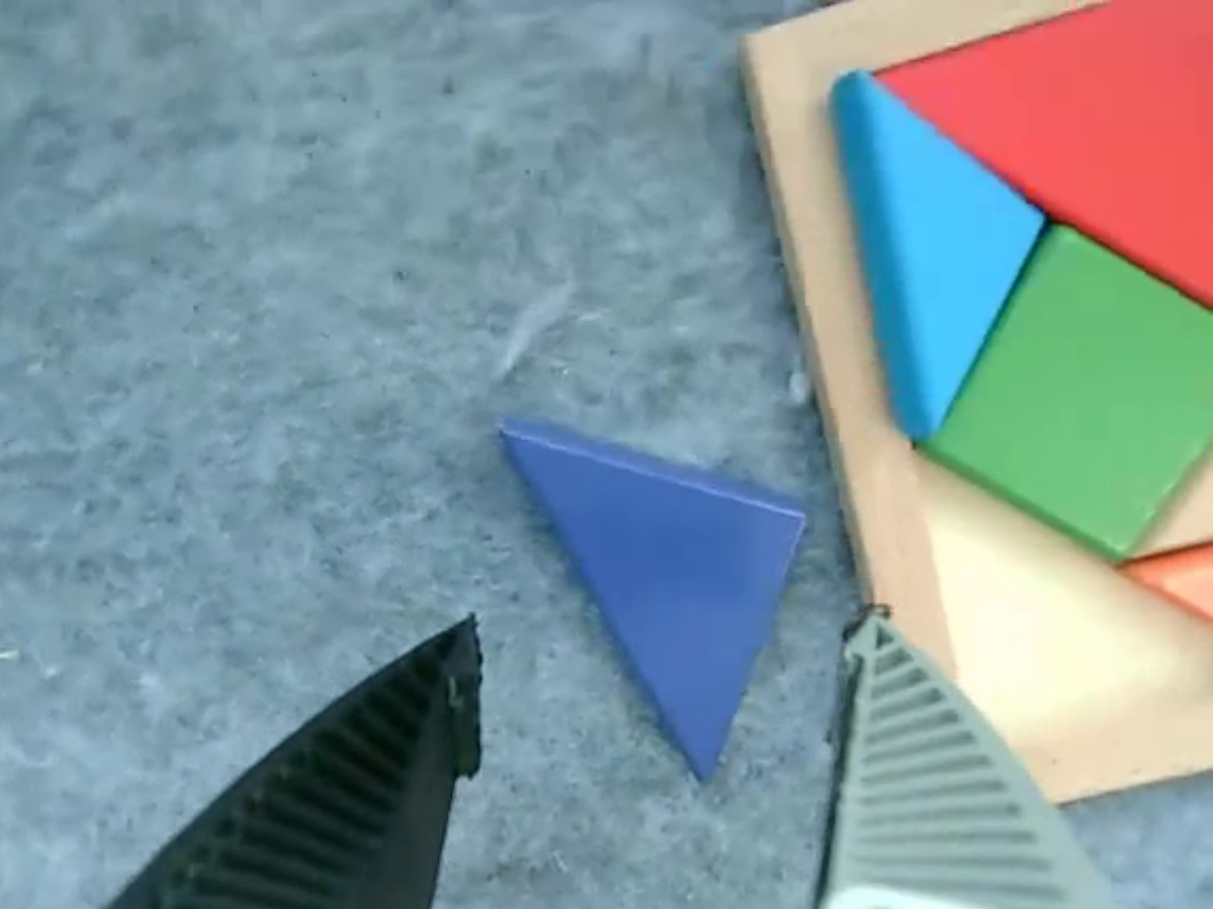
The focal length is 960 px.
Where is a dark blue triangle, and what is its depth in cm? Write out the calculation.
Pixel: (672, 557)
Edges: (597, 603), (785, 495)
Apparent size = sqrt((785 - 597)^2 + (603 - 495)^2) = 217 px
Real size ≈ 3.3 cm
Distance = focal length * real size / apparent size = 960 * 3.3 / 217 = 14.6 cm
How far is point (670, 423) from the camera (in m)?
0.15
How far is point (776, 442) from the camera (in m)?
0.15
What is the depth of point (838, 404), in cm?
13.7
